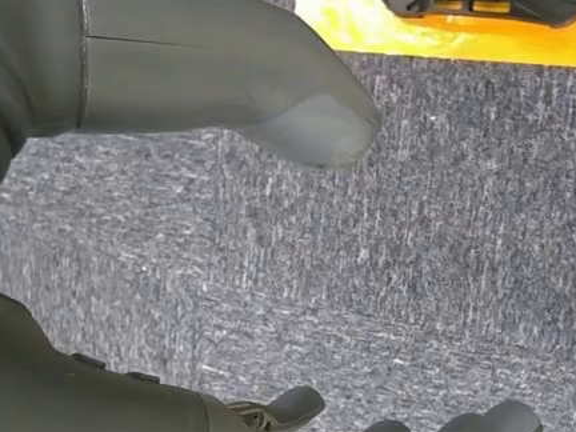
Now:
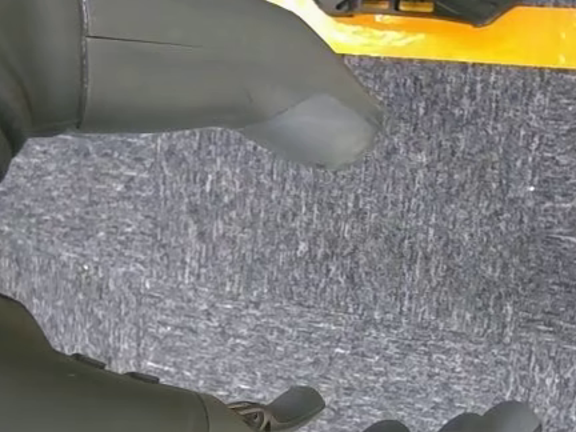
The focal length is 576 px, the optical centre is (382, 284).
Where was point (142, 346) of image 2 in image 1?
[197, 348]
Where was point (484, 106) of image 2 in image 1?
[560, 111]
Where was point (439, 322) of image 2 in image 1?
[504, 335]
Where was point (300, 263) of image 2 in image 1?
[361, 270]
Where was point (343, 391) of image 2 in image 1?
[401, 403]
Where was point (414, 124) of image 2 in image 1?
[484, 129]
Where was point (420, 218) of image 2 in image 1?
[488, 227]
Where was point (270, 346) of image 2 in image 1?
[326, 353]
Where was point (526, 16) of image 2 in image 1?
out of view
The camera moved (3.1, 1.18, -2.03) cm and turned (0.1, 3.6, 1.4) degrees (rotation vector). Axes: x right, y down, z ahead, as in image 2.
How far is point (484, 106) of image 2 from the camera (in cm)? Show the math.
Match in image 1: (560, 111)
Lens distortion: small
With the camera's turn undone = (560, 111) rotated by (-0.1, -3.6, -1.4) degrees = (517, 111)
Disparity in x = 517 − 484 = 33 px
Pixels from centre = 517 − 382 = 135 px
Depth = (focal length × move right − pixels from centre × move ahead) / disparity = (576 × 3.1 − 135 × (-2.03)) / 33 = (1785.6 − (-274.05)) / 33 = 2059.65 / 33 = 62.4 cm
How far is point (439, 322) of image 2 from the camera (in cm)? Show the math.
Match in image 1: (504, 335)
Lens distortion: small
With the camera's turn undone = (504, 335) rotated by (-0.1, -3.6, -1.4) degrees = (468, 333)
Disparity in x = 468 − 439 = 29 px
Pixels from centre = 468 − 382 = 86 px
Depth = (focal length × move right − pixels from centre × move ahead) / disparity = (576 × 3.1 − 86 × (-2.03)) / 29 = (1785.6 − (-174.58)) / 29 = 1960.18 / 29 = 67.6 cm
